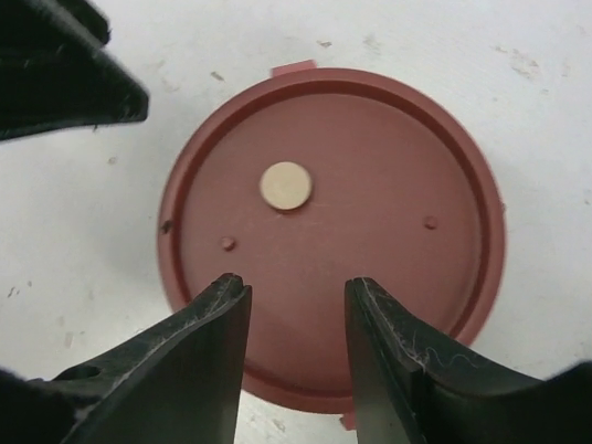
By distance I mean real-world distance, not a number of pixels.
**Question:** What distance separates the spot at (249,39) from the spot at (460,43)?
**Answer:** 17.3 cm

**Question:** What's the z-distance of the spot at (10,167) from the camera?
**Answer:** 40.2 cm

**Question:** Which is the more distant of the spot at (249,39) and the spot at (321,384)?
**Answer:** the spot at (249,39)

